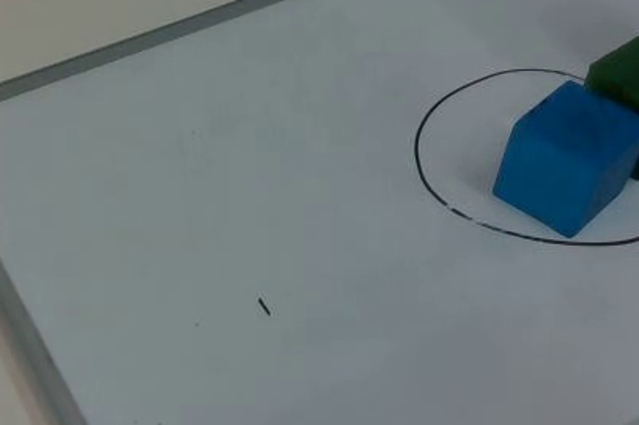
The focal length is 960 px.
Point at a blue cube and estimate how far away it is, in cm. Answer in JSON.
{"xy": [573, 153], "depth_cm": 47.5}
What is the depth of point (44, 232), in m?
0.530
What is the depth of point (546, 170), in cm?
48.9
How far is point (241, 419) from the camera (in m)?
0.446
